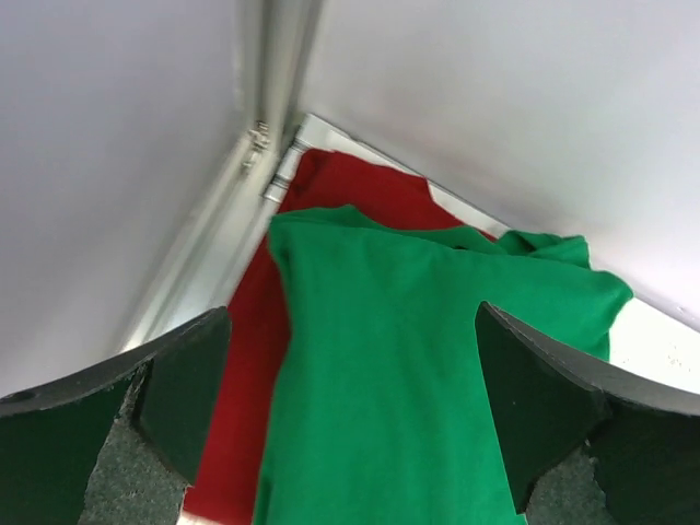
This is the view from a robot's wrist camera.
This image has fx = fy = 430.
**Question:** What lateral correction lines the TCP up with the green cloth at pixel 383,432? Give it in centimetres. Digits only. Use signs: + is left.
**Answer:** -1.6

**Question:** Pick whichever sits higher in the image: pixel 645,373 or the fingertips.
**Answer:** the fingertips

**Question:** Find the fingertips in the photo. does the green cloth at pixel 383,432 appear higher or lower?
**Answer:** lower

